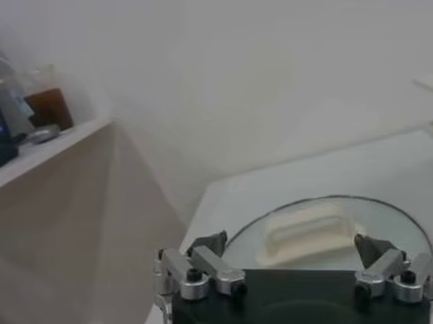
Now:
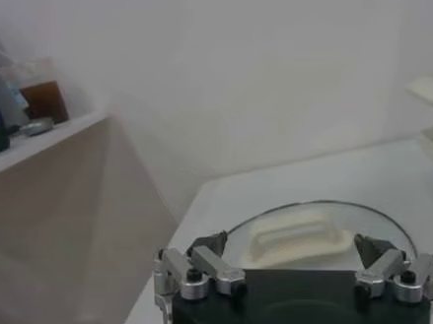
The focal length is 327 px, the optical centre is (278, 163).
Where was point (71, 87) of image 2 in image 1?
[74, 93]
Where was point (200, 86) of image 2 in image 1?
[203, 87]
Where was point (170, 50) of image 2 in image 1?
[172, 53]
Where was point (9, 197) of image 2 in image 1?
[16, 206]
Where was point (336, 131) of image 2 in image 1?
[340, 127]
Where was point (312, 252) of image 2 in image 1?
[326, 246]
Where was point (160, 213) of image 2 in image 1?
[167, 215]
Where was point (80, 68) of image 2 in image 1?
[83, 74]
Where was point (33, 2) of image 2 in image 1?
[33, 10]
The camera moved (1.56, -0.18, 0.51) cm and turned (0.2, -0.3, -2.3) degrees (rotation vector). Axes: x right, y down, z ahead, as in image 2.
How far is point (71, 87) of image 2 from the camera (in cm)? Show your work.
Same point in image 1: (74, 93)
Lens distortion: small
Corrected for the turn = (74, 93) rotated by (-0.2, 0.3, 2.3) degrees = (79, 86)
Disparity in x = 79 - 71 = 8 px, too small to triangulate
Estimated depth ≈ 67.7 cm
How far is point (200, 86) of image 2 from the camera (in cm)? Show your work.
Same point in image 1: (203, 87)
Lens distortion: small
Corrected for the turn = (203, 87) rotated by (-0.2, 0.3, 2.3) degrees = (208, 85)
Disparity in x = 208 - 200 = 8 px, too small to triangulate
Estimated depth ≈ 65.9 cm
